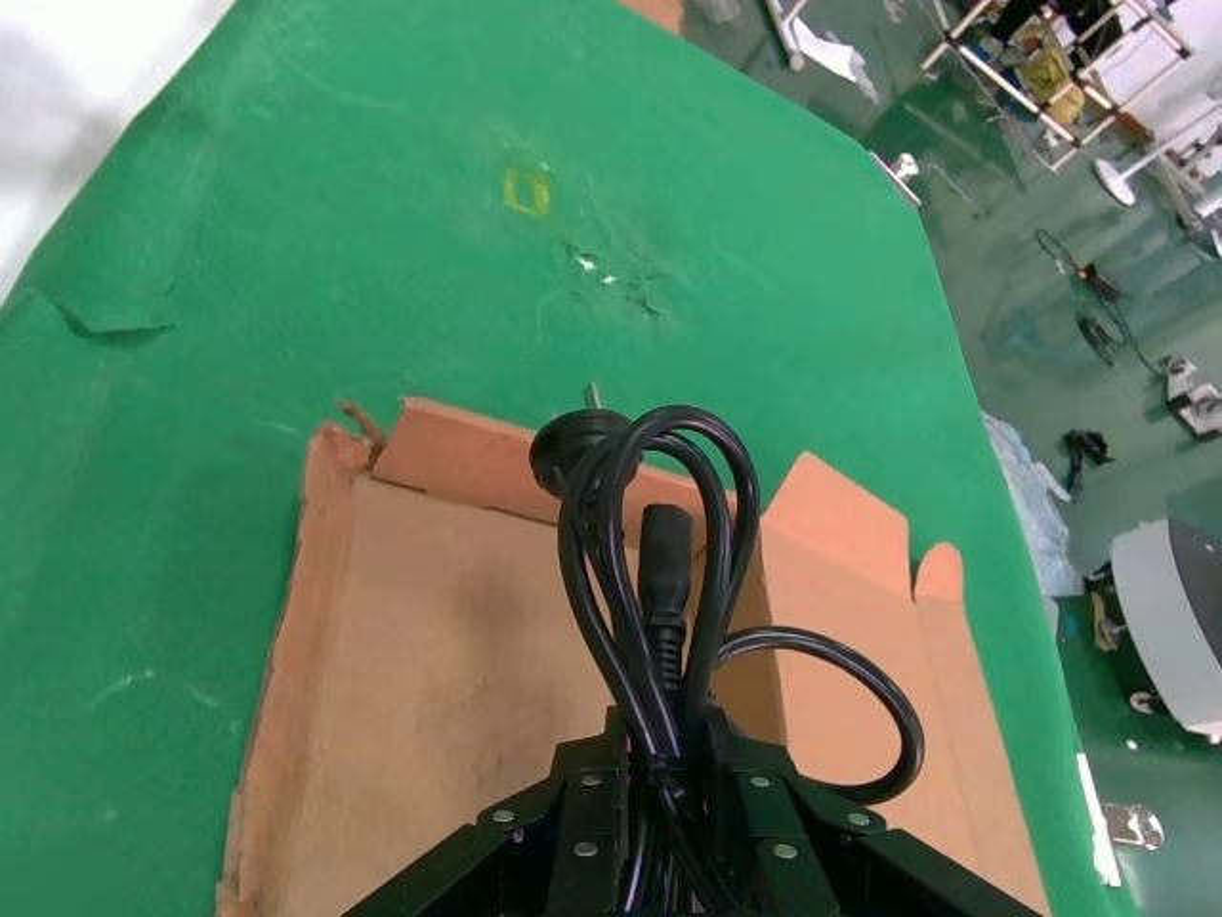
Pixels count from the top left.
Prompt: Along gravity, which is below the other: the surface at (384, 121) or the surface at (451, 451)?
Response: The surface at (384, 121).

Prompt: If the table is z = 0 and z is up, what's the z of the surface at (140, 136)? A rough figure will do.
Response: 1in.

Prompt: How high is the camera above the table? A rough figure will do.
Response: 12in.

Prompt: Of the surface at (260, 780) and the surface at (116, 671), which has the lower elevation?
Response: The surface at (116, 671).

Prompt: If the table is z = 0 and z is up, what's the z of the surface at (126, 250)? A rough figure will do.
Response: 1in.

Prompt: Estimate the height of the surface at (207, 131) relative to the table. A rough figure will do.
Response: 1in.

